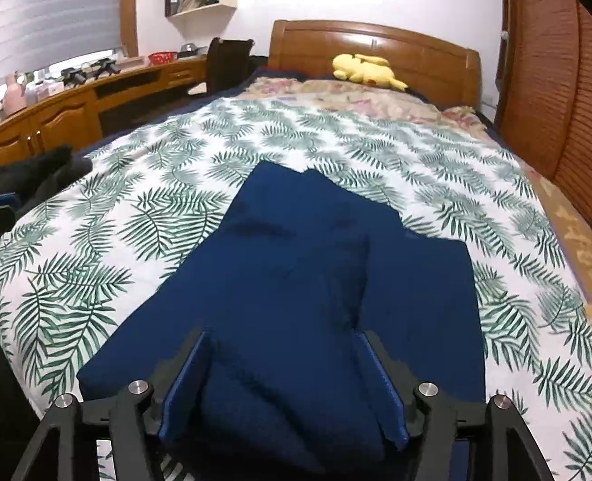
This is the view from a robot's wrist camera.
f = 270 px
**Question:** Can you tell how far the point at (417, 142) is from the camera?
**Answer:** Around 0.705 m.

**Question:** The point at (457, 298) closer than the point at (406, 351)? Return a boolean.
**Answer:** False

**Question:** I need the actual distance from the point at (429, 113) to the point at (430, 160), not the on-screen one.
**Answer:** Around 0.860 m.

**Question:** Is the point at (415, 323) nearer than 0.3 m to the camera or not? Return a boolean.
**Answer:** True

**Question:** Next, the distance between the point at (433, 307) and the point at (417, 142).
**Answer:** Around 0.634 m.

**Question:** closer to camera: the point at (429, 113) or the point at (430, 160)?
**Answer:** The point at (430, 160).

